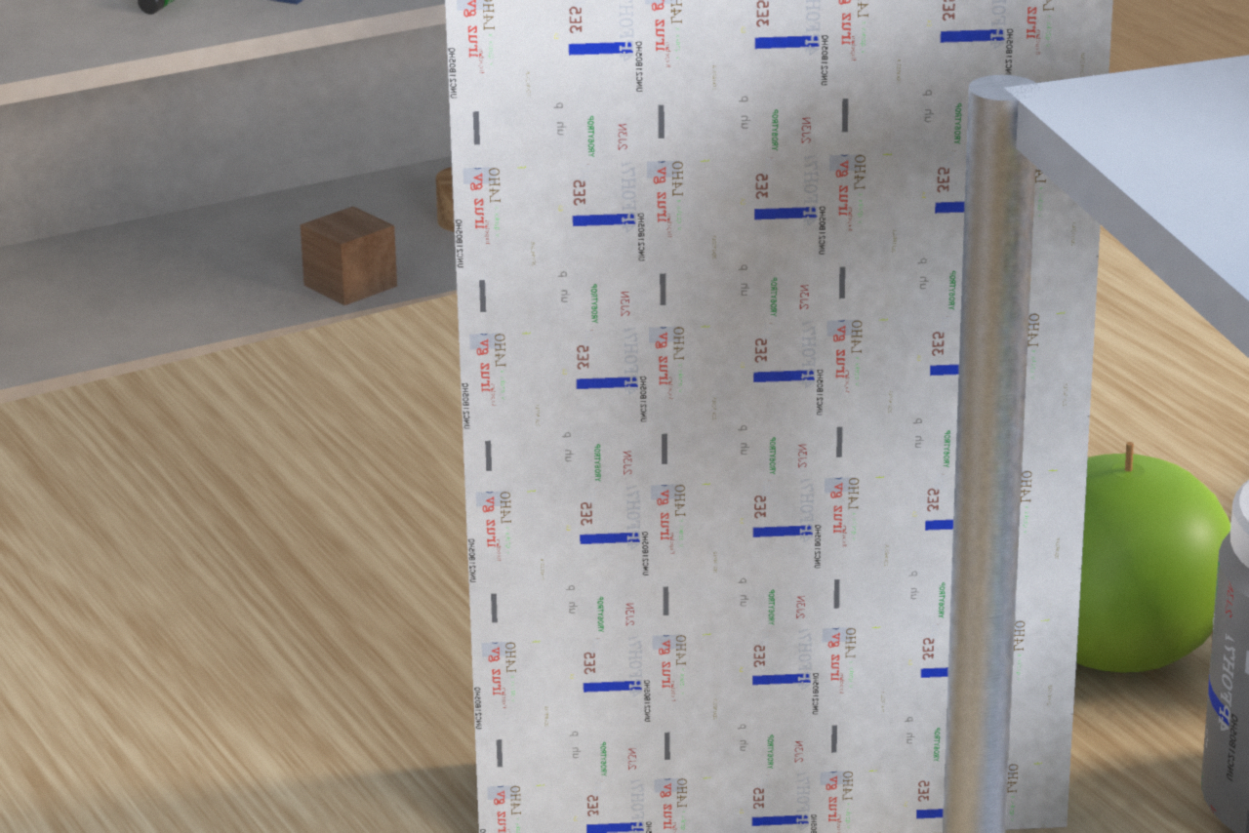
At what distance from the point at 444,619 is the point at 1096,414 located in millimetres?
297

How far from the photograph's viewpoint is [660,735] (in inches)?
41.17

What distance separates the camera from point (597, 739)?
1.04m

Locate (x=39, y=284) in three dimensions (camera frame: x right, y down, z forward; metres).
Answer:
(-0.372, -0.084, 2.117)

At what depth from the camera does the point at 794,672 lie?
1.04 m

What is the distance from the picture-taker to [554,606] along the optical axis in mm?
1022

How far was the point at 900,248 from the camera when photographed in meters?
0.97

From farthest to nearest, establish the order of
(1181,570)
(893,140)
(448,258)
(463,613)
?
(448,258), (463,613), (1181,570), (893,140)

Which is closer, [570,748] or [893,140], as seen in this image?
[893,140]

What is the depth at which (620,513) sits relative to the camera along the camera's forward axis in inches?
39.71

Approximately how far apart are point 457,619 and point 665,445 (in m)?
0.22

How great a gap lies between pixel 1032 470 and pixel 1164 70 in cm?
18.0

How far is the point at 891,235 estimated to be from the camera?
0.97 m

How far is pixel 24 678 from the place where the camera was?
1.16 meters

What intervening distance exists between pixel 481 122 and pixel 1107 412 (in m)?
0.46

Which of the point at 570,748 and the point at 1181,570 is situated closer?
the point at 570,748

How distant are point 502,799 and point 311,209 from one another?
3.956ft

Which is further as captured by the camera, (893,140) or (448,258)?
(448,258)

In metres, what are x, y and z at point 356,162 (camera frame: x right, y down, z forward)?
(-0.182, -0.173, 2.265)

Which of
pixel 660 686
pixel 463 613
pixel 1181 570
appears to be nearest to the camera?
pixel 660 686

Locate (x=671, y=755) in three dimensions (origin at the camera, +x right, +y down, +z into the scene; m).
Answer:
(0.015, 0.107, 1.049)

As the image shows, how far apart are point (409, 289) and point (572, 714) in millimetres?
1083

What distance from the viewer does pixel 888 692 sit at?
104.3cm
